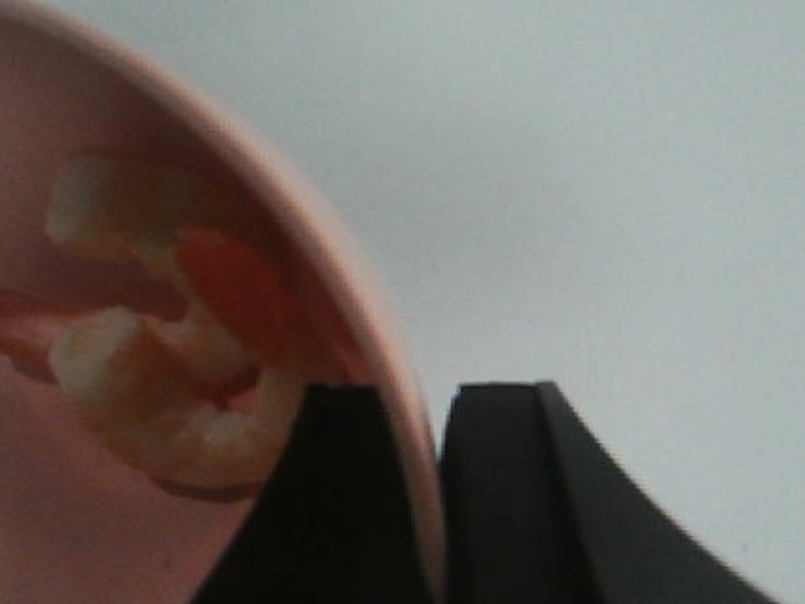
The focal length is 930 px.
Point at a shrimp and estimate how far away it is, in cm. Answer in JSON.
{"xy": [190, 396], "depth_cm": 16.8}
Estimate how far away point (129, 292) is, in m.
0.166
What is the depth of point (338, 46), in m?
0.240
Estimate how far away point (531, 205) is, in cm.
24.0
